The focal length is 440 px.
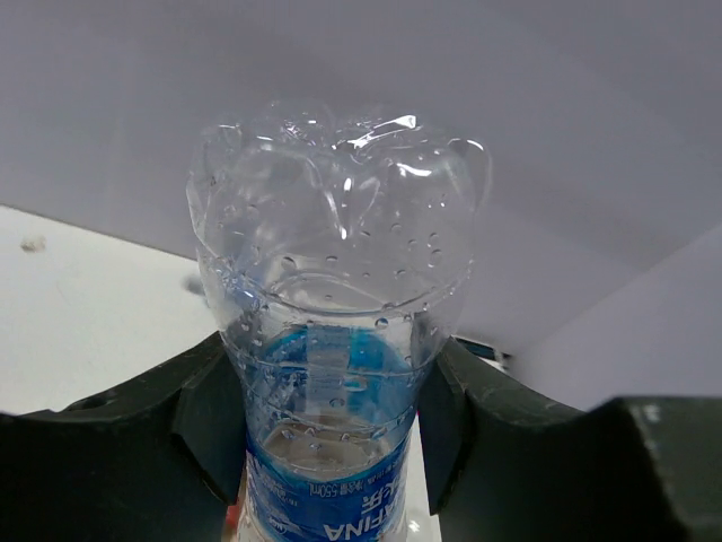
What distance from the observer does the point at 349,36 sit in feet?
1.499

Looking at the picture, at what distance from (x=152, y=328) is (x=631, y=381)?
746 millimetres

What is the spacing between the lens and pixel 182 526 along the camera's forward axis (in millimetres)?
83

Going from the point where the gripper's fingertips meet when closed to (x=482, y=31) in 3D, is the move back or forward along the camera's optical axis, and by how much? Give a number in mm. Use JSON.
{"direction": "forward", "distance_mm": 310}

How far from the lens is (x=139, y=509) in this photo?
0.068 m

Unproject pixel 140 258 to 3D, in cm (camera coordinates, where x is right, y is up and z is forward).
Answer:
(-31.5, 2.6, 65.5)

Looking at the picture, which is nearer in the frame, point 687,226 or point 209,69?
point 209,69

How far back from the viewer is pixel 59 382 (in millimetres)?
508

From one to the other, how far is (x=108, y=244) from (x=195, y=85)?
0.953ft

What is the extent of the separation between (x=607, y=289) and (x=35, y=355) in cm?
88.1

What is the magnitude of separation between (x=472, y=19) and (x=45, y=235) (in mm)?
605

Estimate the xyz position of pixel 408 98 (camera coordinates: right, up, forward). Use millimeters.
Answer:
(65, 204, 510)

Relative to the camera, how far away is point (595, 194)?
62.8 cm

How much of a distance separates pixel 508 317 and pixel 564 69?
1.576ft

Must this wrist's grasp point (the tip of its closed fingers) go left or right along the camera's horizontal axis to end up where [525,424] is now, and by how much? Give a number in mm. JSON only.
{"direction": "right", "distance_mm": 27}

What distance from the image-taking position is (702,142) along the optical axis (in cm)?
56.9

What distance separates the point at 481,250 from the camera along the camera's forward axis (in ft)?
2.322

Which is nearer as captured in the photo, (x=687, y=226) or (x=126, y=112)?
(x=126, y=112)

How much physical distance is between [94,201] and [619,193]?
2.422ft

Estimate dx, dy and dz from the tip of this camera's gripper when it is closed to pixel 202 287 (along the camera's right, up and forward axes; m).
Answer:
(-0.223, -0.002, 0.524)

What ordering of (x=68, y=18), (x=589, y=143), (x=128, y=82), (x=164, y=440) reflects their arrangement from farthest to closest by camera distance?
(x=589, y=143)
(x=128, y=82)
(x=68, y=18)
(x=164, y=440)

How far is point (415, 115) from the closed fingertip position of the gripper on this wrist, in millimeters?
437

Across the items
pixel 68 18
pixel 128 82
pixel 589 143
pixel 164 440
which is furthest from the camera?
pixel 589 143

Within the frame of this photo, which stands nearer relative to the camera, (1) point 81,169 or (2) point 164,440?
(2) point 164,440

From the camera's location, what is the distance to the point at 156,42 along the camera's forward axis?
452 mm

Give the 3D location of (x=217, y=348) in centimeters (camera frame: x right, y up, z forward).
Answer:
(-3.3, -1.8, 10.9)

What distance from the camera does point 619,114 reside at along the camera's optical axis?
535 millimetres
